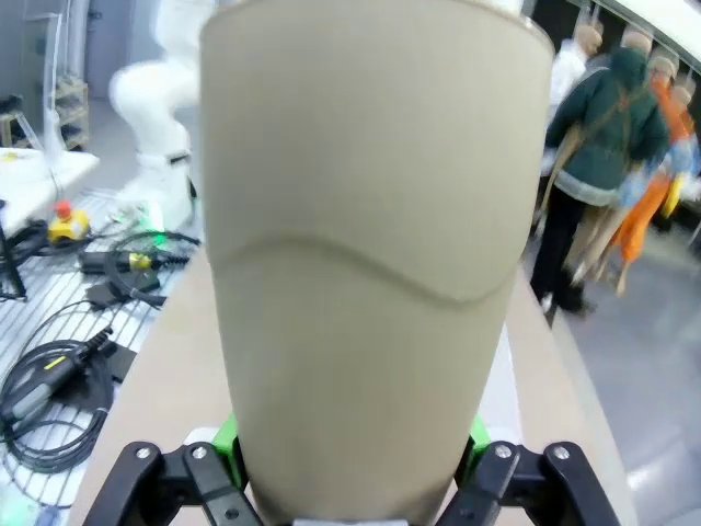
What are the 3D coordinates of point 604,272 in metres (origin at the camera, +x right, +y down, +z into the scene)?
(1.968, -0.032, 2.678)

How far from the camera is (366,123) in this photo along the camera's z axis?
0.05 m

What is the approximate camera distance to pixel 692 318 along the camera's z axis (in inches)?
97.78

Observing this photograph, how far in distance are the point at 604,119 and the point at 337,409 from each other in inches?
73.96

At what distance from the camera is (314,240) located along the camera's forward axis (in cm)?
6.1

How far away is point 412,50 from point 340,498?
3.61 inches

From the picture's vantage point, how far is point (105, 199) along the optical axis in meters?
0.89

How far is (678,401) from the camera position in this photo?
5.598ft

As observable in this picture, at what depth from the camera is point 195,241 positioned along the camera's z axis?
80.2 centimetres

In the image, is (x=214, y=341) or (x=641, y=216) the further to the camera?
(x=641, y=216)

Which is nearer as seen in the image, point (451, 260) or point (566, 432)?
point (451, 260)

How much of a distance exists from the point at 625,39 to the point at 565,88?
16.53 inches

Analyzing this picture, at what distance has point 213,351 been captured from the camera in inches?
17.85

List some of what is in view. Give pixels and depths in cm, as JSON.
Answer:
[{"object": "floor", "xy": [65, 328], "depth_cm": 57.5}, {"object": "cup", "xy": [366, 286], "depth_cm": 6.3}]

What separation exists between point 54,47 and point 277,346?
908mm

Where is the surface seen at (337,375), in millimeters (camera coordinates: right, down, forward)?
(-3, 18, 70)

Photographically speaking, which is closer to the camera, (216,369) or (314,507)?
(314,507)

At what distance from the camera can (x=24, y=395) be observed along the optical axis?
0.41 metres
